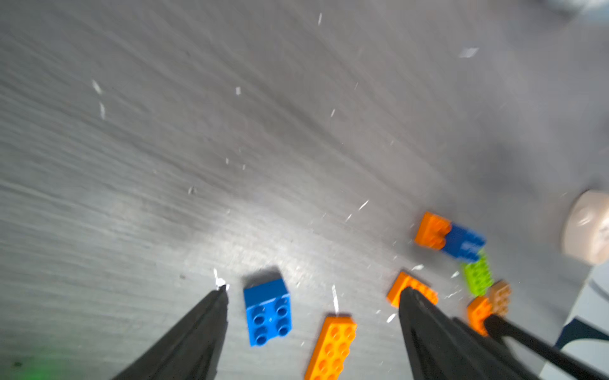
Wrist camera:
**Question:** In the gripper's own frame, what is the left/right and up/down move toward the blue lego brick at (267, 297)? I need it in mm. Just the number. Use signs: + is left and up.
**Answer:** (+29, -48)

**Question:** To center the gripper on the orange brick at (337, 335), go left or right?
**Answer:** right

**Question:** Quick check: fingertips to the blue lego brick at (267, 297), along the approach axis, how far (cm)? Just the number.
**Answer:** 3.9

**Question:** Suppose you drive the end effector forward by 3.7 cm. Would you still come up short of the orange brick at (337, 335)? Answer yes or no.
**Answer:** Yes

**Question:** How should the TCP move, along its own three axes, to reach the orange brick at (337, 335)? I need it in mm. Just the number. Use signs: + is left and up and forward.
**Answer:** (-26, -114, +51)

